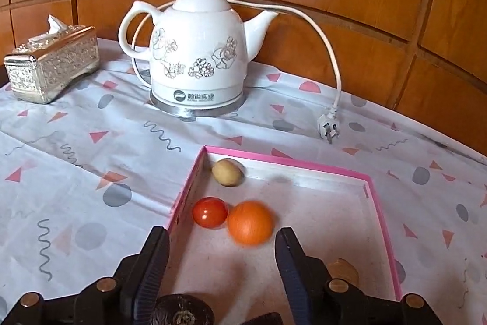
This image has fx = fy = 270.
In the real world, how wide is the small potato at pixel 226,171? Tell me briefly. Answer: 3.0 cm or so.
I'd like to know which is nearer the camera: the tomato at pixel 209,213 or the white electric kettle. Answer in a sentence. Answer: I'd say the tomato.
Which of the two, the tissue box or the small potato at pixel 226,171, is further from the camera? Answer in a sentence. Answer: The tissue box is farther.
Set the gripper width for the tomato at pixel 209,213: how wide is it? Tell me briefly. Answer: 2.9 cm or so.
distance from the tissue box at pixel 42,66 to the white electric kettle at pixel 200,53? Answer in a sentence. Answer: I'd say 27.0 cm.
